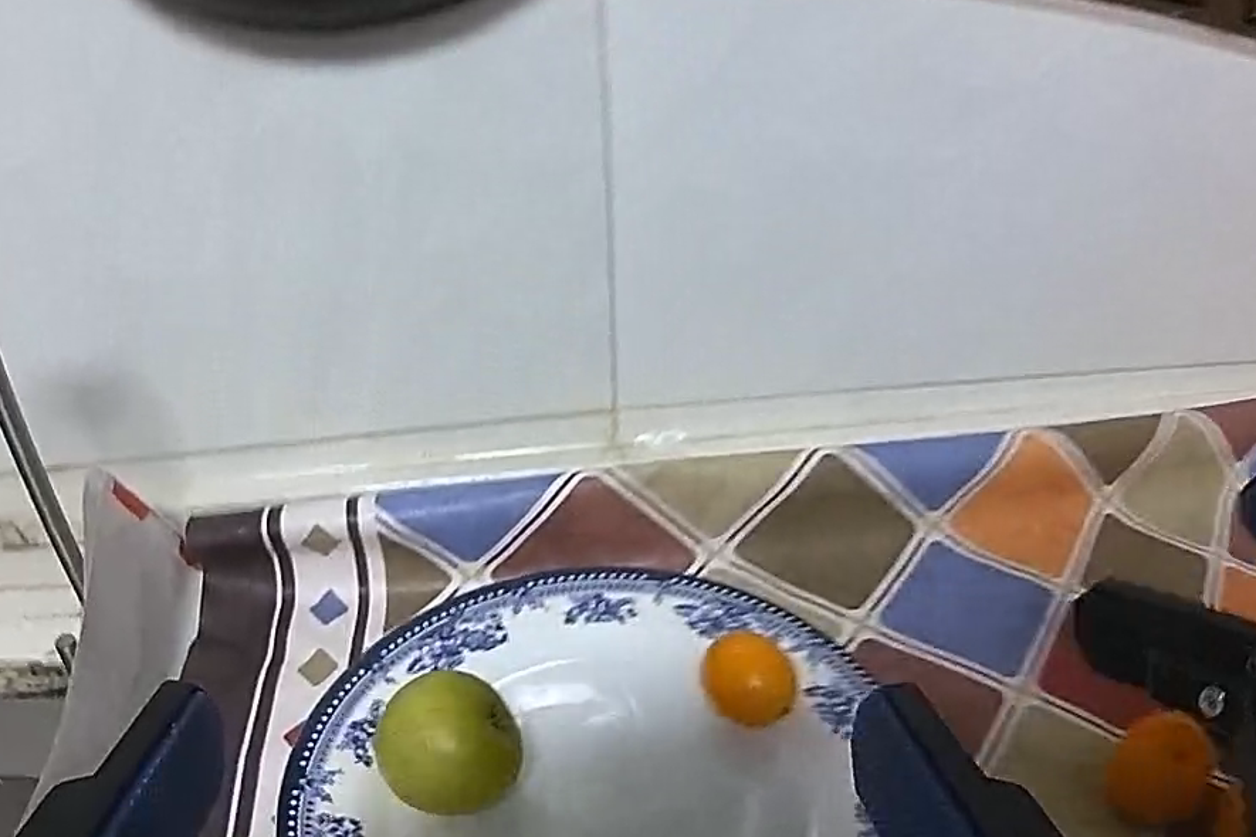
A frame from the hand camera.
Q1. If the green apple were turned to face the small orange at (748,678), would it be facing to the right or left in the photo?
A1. right

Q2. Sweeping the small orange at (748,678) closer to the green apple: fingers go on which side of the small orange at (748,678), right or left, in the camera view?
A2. right

